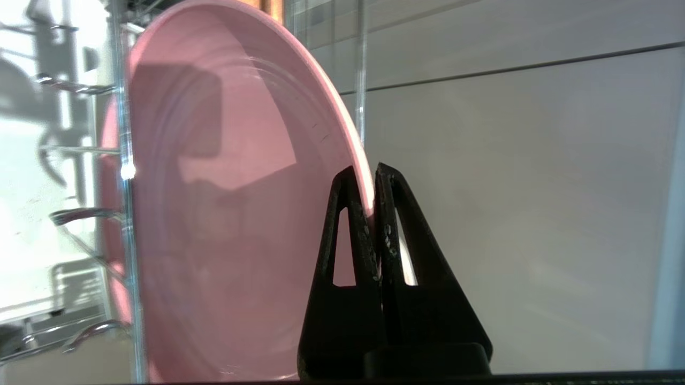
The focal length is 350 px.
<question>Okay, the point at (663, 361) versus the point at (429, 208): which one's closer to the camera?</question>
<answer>The point at (663, 361).</answer>
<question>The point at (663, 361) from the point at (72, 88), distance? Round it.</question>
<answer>Approx. 0.74 metres.</answer>
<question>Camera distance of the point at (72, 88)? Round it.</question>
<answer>Approx. 0.51 metres.</answer>
